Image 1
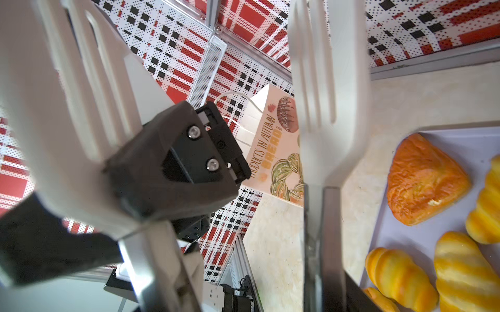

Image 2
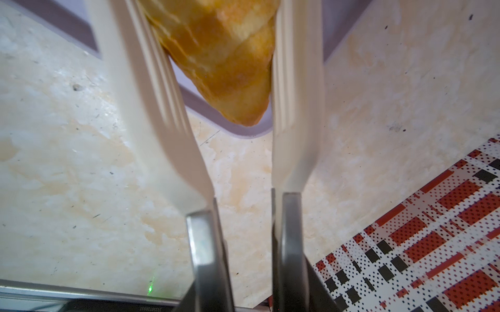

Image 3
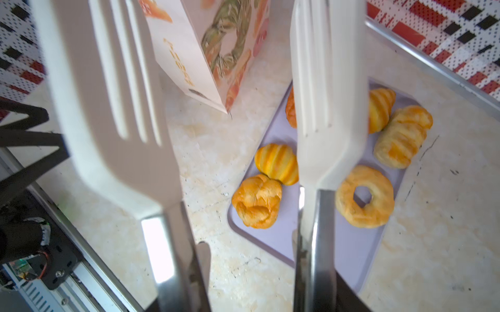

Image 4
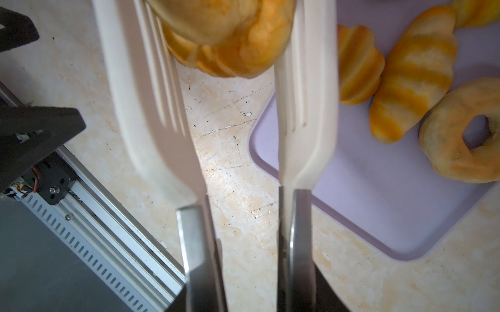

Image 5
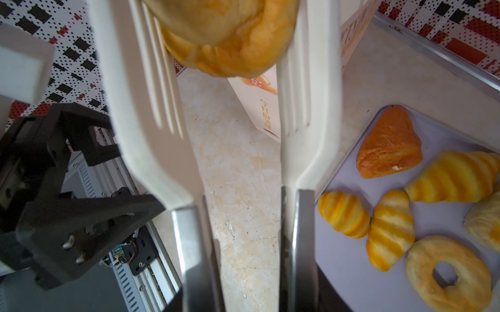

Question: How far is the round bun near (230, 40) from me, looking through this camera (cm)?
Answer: About 6.7 centimetres

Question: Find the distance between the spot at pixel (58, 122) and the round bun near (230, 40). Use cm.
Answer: About 19.0 centimetres

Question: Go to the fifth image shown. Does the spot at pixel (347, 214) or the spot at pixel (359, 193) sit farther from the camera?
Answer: The spot at pixel (359, 193)

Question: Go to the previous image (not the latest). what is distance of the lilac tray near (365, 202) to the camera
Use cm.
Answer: About 23.1 centimetres

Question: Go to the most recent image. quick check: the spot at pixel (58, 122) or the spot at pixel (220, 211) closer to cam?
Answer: The spot at pixel (58, 122)

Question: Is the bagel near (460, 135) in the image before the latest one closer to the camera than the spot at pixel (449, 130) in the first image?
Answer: Yes

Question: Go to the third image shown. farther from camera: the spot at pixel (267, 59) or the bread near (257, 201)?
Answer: The spot at pixel (267, 59)

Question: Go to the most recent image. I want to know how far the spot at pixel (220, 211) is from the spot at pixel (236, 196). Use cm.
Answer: About 5.1 centimetres

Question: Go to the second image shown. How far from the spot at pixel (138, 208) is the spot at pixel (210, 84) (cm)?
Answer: About 15.4 centimetres

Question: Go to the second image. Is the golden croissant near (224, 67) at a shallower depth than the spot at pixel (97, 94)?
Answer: Yes

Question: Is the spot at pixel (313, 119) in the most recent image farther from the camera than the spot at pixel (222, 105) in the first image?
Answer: No

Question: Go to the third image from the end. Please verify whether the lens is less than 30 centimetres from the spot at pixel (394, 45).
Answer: No

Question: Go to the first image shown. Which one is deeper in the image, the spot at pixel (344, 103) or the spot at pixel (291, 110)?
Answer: The spot at pixel (291, 110)

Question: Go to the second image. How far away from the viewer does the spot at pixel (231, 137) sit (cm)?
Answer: About 16.0 centimetres

